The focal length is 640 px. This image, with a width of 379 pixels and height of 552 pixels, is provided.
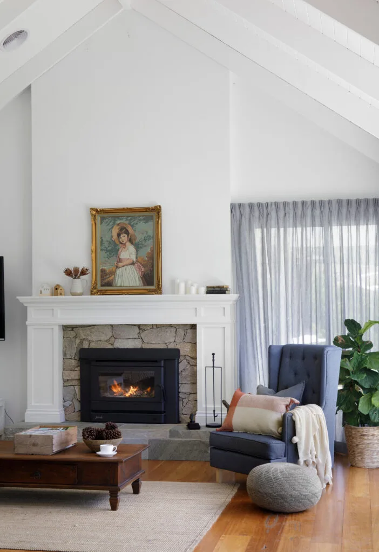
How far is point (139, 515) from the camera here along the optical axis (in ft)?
13.2

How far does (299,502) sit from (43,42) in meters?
4.86

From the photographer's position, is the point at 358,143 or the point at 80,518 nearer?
the point at 80,518

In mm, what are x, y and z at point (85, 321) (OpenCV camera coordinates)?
(-1051, 456, 6445)

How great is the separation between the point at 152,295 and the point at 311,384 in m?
1.90

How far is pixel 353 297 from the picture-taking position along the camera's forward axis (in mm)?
6266

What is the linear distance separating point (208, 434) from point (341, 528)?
7.19 ft

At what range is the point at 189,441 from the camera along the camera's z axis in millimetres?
5781

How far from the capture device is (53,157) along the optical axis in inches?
264

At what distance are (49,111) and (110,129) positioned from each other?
2.28 ft

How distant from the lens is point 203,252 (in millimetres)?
6387

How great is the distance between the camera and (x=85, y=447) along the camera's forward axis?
4.52 m

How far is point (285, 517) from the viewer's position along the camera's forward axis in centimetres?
397

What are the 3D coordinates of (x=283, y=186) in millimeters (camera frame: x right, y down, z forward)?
(970, -920, 6562)

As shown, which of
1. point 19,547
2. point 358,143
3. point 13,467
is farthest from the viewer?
point 358,143

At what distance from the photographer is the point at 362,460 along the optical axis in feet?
17.5

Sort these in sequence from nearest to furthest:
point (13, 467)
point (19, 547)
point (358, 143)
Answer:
point (19, 547), point (13, 467), point (358, 143)

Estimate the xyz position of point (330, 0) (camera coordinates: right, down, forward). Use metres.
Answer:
(0.69, -1.35, 3.11)

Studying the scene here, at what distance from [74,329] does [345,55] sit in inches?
153

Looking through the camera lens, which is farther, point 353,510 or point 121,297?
point 121,297

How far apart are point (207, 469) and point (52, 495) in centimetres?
140

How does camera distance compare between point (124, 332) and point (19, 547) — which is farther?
point (124, 332)

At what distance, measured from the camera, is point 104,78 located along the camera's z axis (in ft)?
21.9
